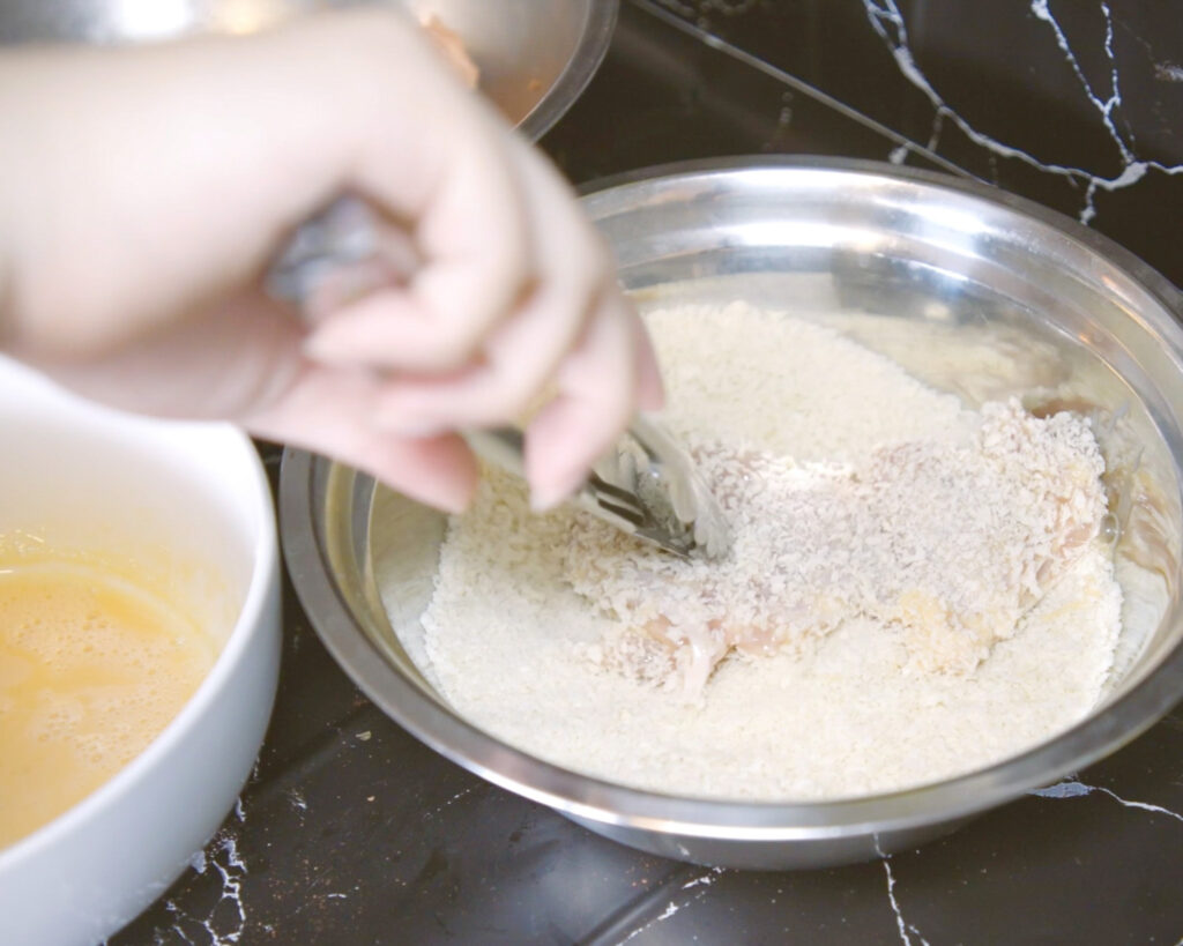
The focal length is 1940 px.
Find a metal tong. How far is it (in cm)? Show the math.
Location: (615, 481)
Edges: (296, 236), (726, 551)
Size in pixels = sqrt((726 - 296)^2 + (551 - 236)^2) = 533 px
Actual size ≈ 15.0 cm
Depth = focal length * actual size / size in pixels = 1940 * 15.0 / 533 = 54.6 cm
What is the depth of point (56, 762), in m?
0.549
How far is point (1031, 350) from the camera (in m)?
0.623
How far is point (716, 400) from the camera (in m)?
0.643
